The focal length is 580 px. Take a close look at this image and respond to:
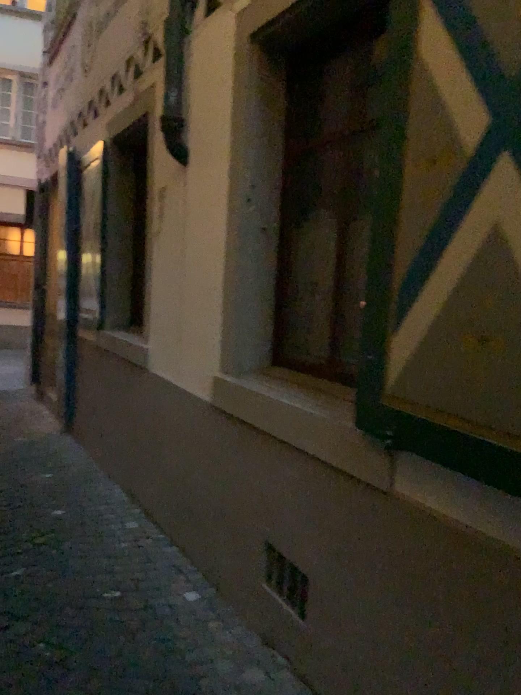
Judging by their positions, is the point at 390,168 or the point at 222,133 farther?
the point at 222,133

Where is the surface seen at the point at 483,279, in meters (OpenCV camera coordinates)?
(0.52, -0.14, 1.34)

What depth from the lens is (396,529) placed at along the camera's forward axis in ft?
5.49

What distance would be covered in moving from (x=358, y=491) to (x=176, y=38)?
2.68 metres

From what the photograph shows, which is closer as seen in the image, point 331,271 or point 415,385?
point 415,385

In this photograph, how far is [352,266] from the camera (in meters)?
2.33

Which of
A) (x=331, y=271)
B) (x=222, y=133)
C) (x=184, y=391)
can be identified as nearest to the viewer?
(x=331, y=271)

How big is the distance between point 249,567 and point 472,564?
50.0 inches

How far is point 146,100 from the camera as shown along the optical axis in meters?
3.76

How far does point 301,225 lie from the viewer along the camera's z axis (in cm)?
262

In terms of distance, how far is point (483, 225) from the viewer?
134cm

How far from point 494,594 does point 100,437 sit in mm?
3671

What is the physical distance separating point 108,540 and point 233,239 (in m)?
1.79

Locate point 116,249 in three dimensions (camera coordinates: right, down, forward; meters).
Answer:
(-1.15, -0.72, 4.63)

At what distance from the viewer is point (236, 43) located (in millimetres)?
2623

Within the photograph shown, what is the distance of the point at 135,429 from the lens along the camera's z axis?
3861 mm

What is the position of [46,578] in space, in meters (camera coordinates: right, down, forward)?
(-1.02, 1.13, 2.75)

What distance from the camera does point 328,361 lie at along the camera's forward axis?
2447 millimetres

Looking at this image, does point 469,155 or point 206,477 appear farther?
point 206,477

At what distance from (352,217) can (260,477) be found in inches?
45.9

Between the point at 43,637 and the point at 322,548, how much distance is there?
1.20 m

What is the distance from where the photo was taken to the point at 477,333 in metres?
1.35

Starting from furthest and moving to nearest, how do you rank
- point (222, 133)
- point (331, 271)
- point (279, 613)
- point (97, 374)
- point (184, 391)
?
point (97, 374) > point (184, 391) > point (222, 133) > point (331, 271) > point (279, 613)
